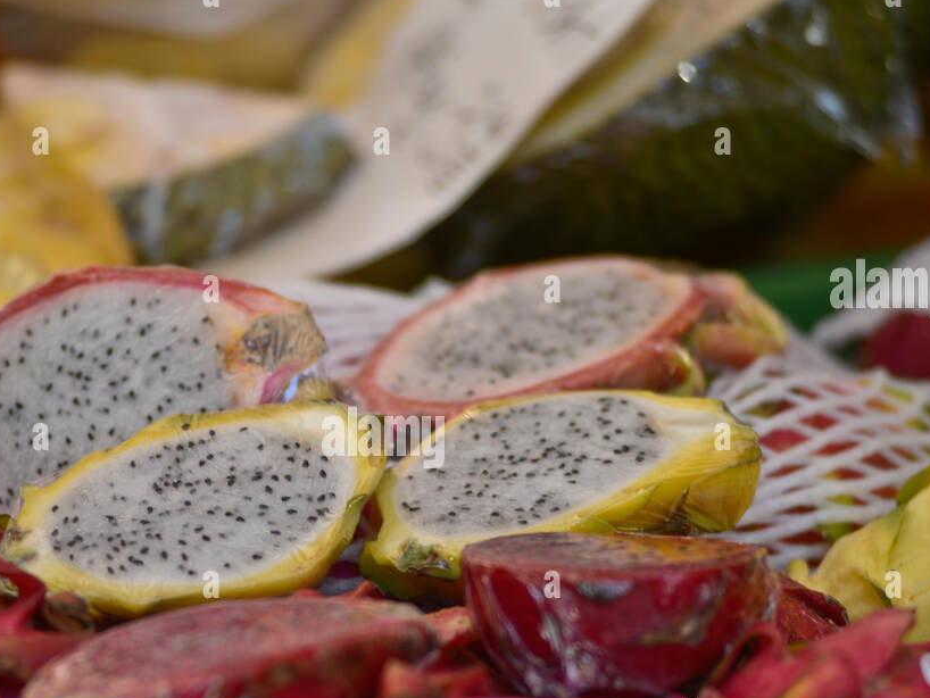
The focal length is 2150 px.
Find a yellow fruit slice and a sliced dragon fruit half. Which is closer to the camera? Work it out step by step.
Yellow fruit slice: at (204, 509), depth ≈ 56.4 cm
Sliced dragon fruit half: at (566, 334), depth ≈ 66.5 cm
Comparison: 56.4 < 66.5
Closer to the camera: yellow fruit slice
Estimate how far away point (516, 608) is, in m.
0.50
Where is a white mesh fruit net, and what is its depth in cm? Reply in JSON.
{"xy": [832, 448], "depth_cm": 64.4}
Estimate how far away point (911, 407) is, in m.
0.67
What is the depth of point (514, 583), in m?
0.50
